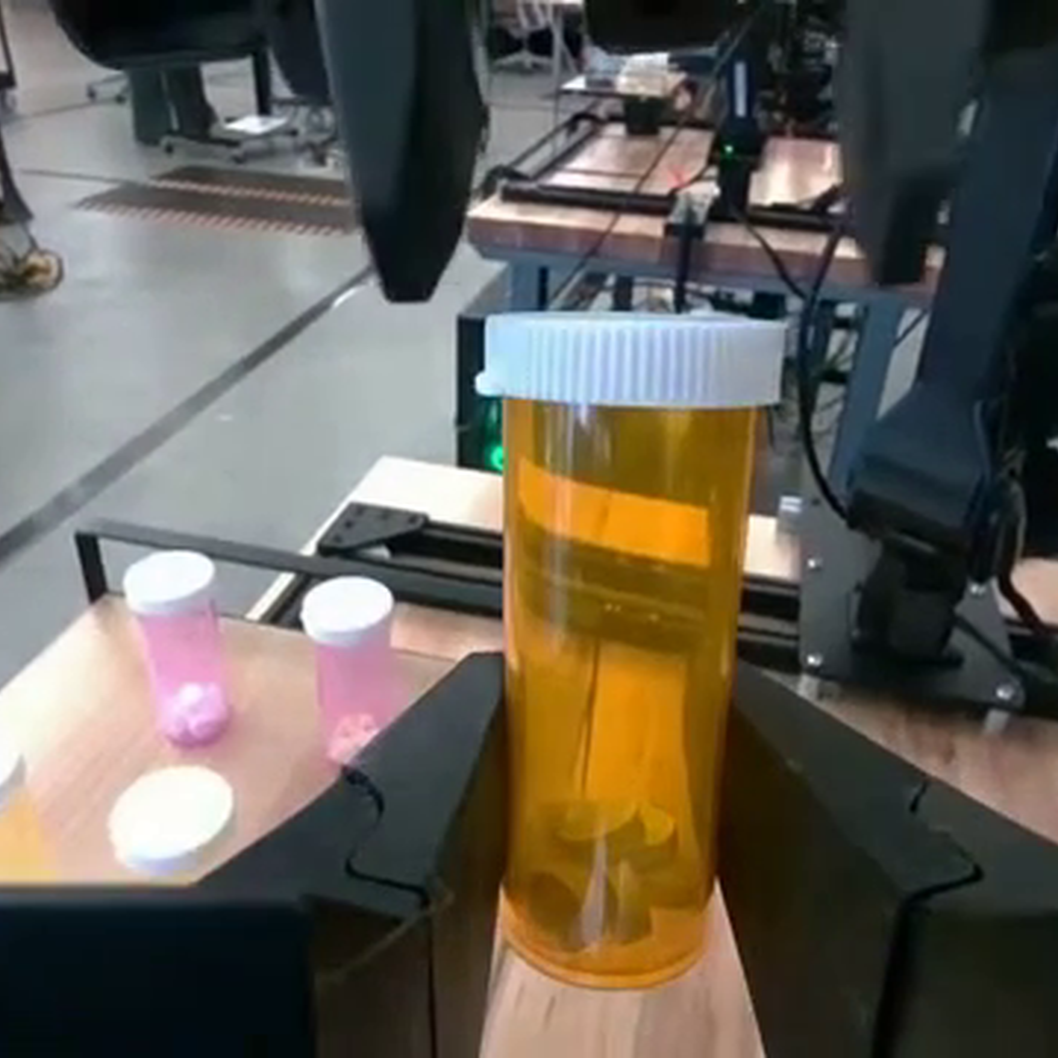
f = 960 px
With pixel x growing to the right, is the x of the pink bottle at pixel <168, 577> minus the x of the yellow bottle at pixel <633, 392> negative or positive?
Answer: negative
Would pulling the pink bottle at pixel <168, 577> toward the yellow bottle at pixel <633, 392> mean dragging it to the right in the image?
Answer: yes
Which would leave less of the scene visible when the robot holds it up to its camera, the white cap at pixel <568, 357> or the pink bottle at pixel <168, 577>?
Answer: the pink bottle
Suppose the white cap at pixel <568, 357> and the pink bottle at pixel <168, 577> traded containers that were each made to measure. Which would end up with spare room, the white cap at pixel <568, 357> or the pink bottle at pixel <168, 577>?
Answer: the white cap
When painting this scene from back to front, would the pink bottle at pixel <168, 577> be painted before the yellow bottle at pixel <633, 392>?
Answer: yes
